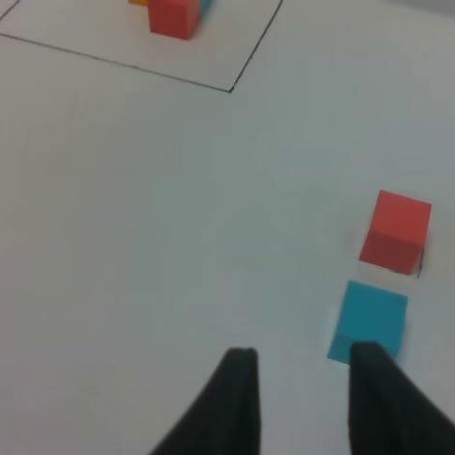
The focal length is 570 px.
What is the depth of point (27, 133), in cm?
49.0
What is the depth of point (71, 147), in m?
0.483
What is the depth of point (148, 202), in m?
0.452
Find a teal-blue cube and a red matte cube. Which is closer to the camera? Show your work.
Teal-blue cube: pixel (373, 312), depth ≈ 36.6 cm
Red matte cube: pixel (394, 244), depth ≈ 41.0 cm
Compare the depths: 36.6 < 41.0
Closer: teal-blue cube
